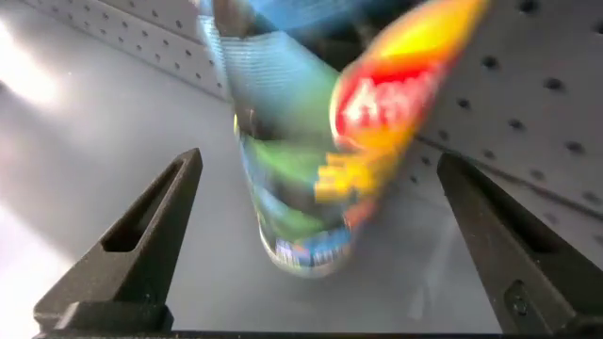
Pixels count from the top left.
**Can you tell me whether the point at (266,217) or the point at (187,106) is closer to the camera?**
the point at (266,217)

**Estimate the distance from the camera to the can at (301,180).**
10.1 cm

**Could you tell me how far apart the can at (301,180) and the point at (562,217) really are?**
14.7 cm

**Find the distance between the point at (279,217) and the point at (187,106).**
21.1 cm

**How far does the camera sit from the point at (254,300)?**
19.6 cm

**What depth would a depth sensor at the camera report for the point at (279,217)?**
12.6 cm

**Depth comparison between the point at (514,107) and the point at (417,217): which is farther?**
the point at (417,217)

